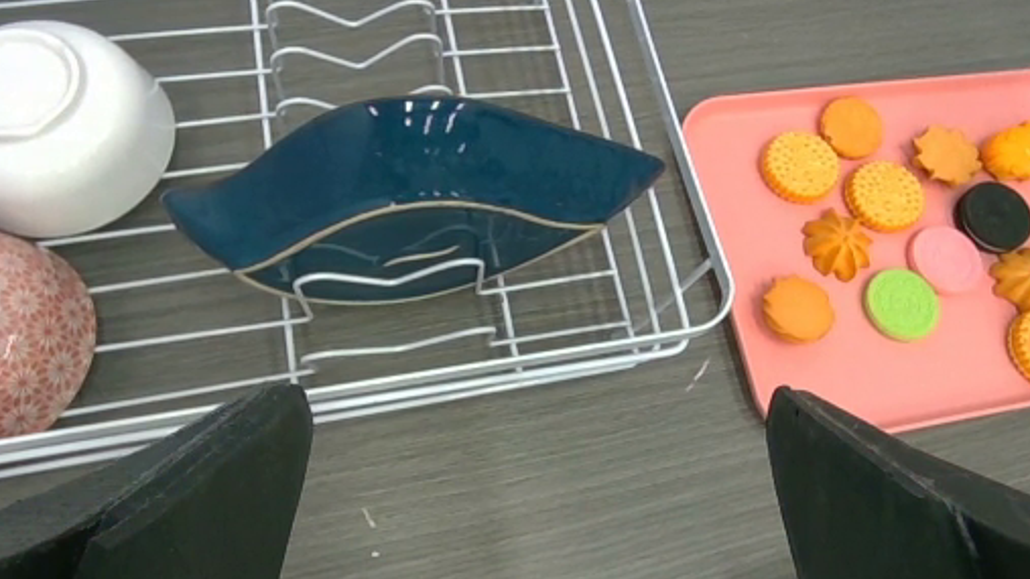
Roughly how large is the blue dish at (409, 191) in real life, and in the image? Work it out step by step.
Real size ≈ 19.8 cm
Edge pixels: (184, 234), (651, 156)
Apparent size = √((651 - 184)² + (234 - 156)²) = 473 px
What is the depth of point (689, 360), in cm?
43.7
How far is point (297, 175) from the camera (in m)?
0.30
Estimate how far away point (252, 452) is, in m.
0.12
